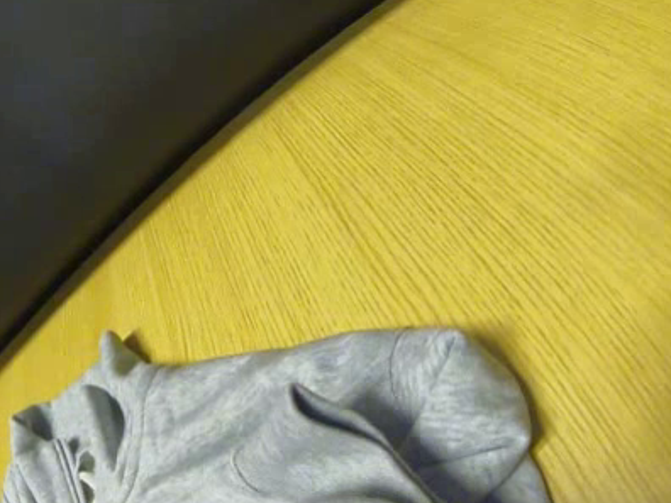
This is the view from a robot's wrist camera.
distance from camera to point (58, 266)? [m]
0.436m

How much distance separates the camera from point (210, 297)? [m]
0.350m

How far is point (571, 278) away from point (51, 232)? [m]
0.368m

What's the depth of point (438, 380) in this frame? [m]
0.197m

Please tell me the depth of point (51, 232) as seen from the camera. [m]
0.391m

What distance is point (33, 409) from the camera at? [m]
0.369m

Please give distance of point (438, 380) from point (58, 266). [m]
0.372m

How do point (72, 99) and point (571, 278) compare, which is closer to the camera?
point (571, 278)

